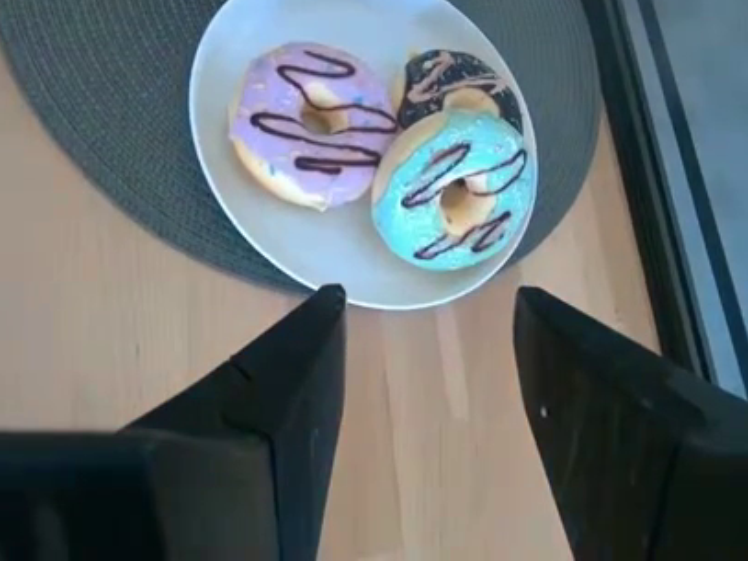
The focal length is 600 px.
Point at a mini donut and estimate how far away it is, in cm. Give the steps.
Position in the image: (313, 125)
Endpoints: (241, 89), (379, 158)
Size in pixels = √((379 - 241)² + (158 - 89)²) = 154 px
Actual size ≈ 7.3 cm
Depth = focal length × actual size / size in pixels = 600 × 7.3 / 154 = 28.4 cm
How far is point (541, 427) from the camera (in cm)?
9.5
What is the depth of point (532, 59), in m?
0.405
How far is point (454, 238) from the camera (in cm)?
29.5
